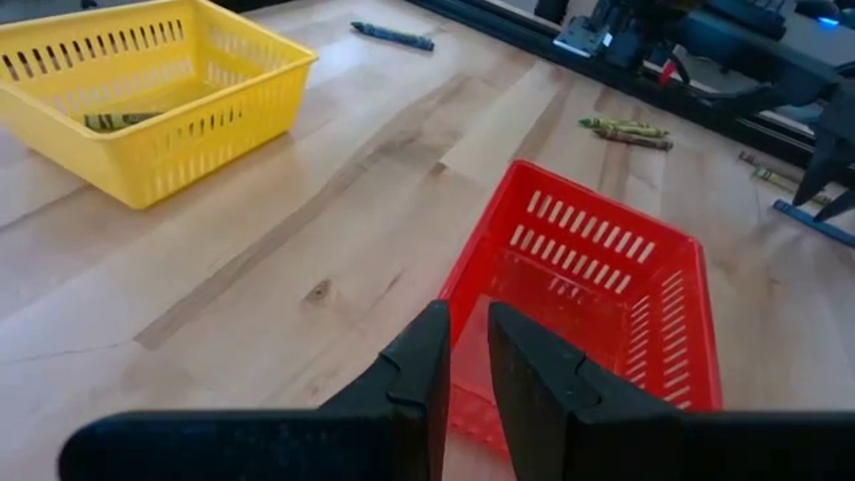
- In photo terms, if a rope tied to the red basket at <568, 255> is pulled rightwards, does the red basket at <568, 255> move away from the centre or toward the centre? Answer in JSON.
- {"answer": "away from the centre"}
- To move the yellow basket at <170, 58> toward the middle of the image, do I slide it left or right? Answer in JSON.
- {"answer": "right"}
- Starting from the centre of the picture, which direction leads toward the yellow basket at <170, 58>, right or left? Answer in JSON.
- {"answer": "left"}
